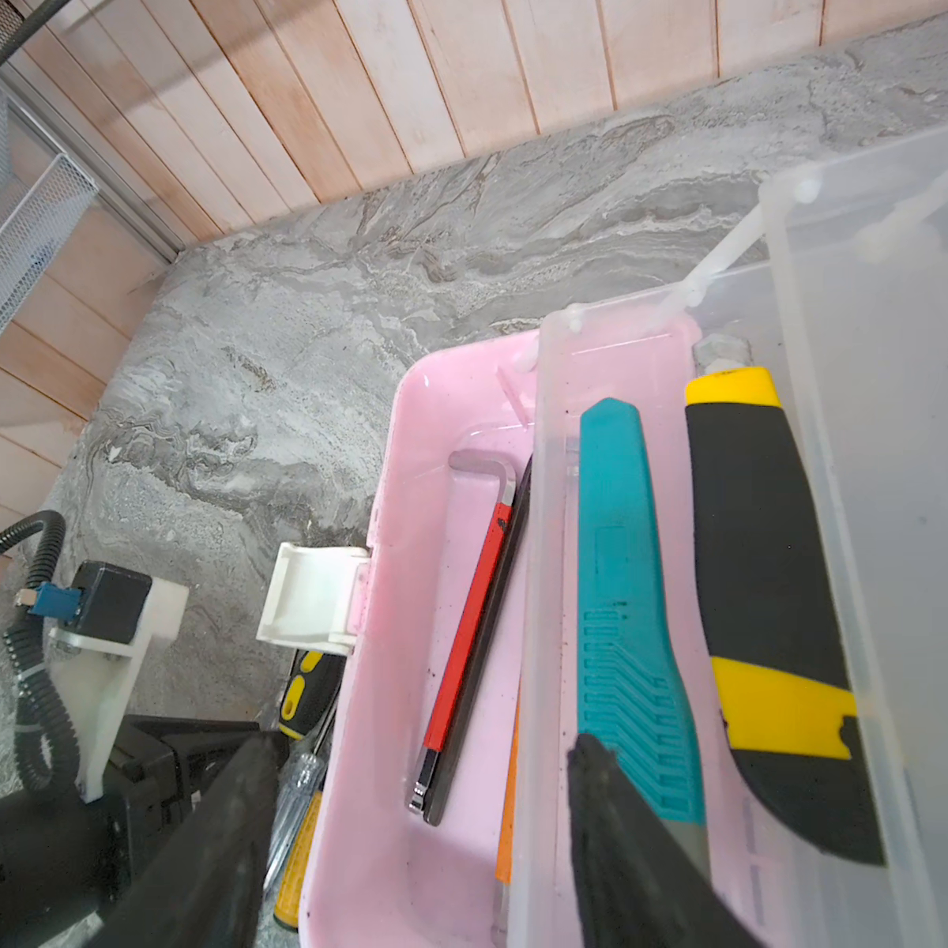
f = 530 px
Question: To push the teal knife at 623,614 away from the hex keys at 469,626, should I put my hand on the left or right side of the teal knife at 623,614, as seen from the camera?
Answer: Left.

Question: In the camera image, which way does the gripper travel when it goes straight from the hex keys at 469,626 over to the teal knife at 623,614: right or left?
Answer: Right.

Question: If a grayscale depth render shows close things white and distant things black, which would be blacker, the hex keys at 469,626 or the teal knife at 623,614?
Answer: The hex keys.

